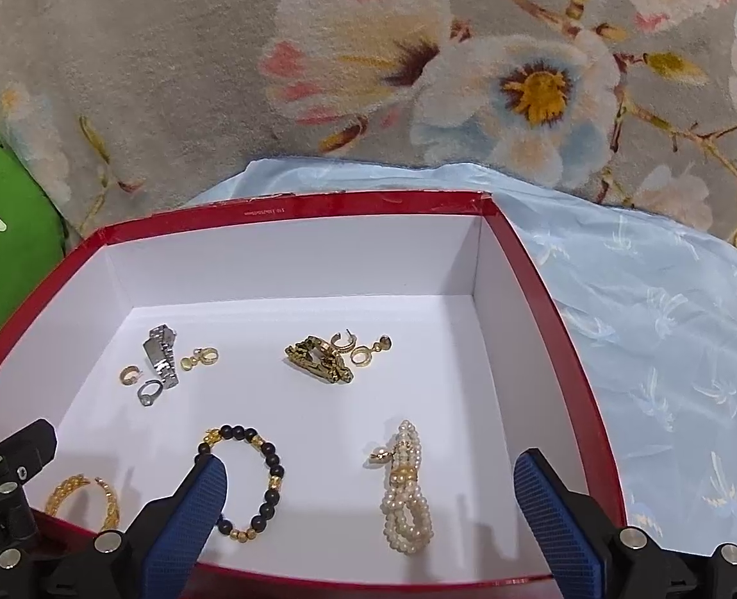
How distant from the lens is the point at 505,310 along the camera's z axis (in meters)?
0.23

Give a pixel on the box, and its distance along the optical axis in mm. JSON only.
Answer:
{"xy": [574, 371], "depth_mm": 134}

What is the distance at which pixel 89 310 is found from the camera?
0.911 ft

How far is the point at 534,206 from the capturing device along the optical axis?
0.34 meters

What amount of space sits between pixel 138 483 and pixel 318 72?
0.36 m

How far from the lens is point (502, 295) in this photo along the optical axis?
234 mm

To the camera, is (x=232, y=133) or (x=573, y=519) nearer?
(x=573, y=519)

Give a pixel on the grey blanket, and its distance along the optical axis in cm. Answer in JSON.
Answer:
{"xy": [241, 82], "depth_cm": 33.5}

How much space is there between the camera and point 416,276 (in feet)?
1.02

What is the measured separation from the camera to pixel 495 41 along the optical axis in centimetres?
29.3

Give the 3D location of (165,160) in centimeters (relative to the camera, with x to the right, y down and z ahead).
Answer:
(-22.6, -16.4, 38.9)

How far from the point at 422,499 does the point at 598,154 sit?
15.46 inches

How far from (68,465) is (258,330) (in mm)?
179

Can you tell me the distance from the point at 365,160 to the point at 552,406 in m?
0.32

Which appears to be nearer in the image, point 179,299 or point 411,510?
point 411,510

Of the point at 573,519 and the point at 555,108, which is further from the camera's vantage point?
the point at 555,108

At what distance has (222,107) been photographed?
354 millimetres

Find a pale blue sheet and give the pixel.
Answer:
(721, 371)

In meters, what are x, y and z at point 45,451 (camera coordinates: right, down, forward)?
(-0.136, 0.057, 0.116)

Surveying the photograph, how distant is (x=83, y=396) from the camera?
0.25 meters
